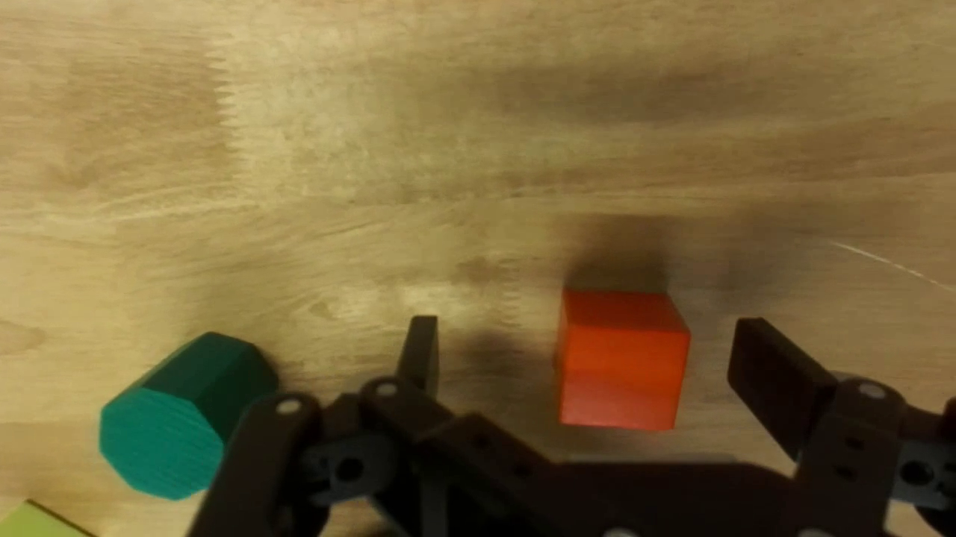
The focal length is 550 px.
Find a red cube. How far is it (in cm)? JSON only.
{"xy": [621, 374], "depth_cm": 14.7}
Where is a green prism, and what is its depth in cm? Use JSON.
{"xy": [165, 440], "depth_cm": 16.0}
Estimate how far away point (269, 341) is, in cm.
18.9
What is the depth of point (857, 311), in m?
0.168
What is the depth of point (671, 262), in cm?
16.8
